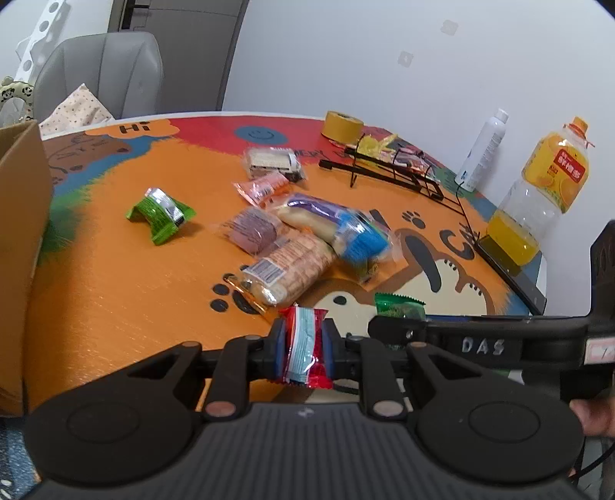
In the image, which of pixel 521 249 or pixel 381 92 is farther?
pixel 381 92

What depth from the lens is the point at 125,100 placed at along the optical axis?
71.9 centimetres

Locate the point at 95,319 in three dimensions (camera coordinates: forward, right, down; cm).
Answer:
(15.6, -14.5, 4.3)

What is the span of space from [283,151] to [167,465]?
362mm

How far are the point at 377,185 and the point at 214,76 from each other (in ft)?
5.939

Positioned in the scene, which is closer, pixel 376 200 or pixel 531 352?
pixel 531 352

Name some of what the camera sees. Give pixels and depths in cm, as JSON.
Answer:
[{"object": "red-blue packet", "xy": [306, 350], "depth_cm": 13.2}]

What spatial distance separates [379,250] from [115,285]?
214mm

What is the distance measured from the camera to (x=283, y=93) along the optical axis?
128.4 cm

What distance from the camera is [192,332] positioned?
17.8cm

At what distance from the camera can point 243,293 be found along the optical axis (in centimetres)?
21.0

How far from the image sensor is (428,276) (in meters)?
0.305

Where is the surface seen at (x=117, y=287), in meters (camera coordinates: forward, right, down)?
(0.181, -0.140, 0.023)

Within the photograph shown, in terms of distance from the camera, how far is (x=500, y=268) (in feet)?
1.200

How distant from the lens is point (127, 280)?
0.617ft

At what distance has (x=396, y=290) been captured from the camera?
0.272 meters

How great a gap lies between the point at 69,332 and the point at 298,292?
0.172m

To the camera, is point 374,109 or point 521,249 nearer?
point 521,249
